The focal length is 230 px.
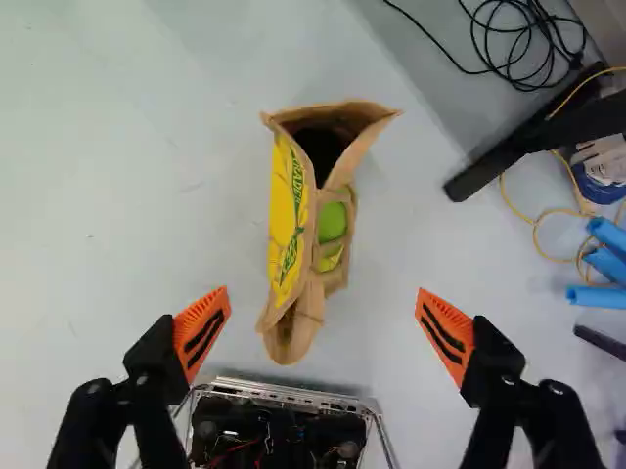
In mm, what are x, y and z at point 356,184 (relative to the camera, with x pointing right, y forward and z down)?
(98, 667, -170)

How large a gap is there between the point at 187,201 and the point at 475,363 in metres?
0.731

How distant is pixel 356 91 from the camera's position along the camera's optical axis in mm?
634

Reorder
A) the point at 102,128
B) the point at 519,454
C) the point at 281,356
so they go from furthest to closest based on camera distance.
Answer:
the point at 519,454 → the point at 102,128 → the point at 281,356

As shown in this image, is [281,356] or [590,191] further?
[590,191]

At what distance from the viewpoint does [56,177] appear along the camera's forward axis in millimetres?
632

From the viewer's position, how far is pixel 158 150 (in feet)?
2.085

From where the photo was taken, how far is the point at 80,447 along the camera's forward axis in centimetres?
7.7

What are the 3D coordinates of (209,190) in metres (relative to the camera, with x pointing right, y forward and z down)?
(-0.315, 0.655, -0.150)

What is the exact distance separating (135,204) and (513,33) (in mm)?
1164

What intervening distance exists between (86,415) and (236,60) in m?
0.772

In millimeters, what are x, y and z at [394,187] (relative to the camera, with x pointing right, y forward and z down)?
(209, 675, -163)

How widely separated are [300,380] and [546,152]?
102.4cm

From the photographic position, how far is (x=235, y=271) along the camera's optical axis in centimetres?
69.0

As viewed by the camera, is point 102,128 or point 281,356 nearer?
point 281,356

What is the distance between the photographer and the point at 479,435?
8.3 cm

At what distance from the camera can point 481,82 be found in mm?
646

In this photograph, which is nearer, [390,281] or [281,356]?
[281,356]

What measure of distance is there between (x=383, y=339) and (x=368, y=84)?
748 millimetres

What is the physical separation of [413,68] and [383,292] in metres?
0.636

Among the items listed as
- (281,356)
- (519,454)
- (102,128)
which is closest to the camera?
(281,356)

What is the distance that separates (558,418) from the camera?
0.283 feet

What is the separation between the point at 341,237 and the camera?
1.944 ft
